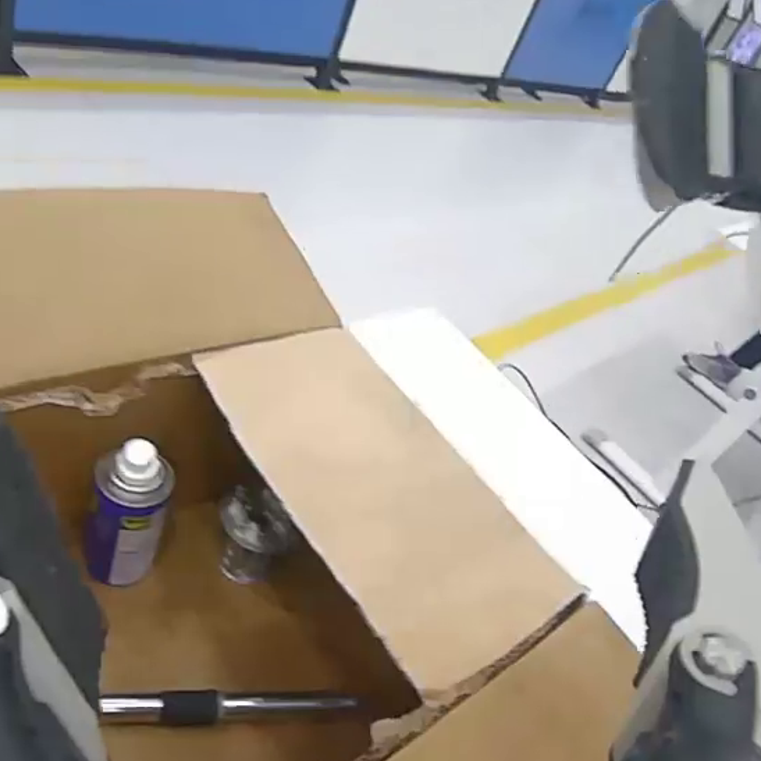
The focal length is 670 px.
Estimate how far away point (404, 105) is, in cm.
331.6
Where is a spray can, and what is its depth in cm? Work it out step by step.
Location: (124, 527)
Edges: (94, 506), (164, 518)
Apparent span = √((164 - 94)² + (518 - 506)²) = 71 px
Real span ≈ 4.0 cm
Depth = focal length · real span / apparent span = 670 · 4.0 / 71 = 37.7 cm
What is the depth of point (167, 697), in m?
0.383
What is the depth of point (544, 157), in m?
3.539
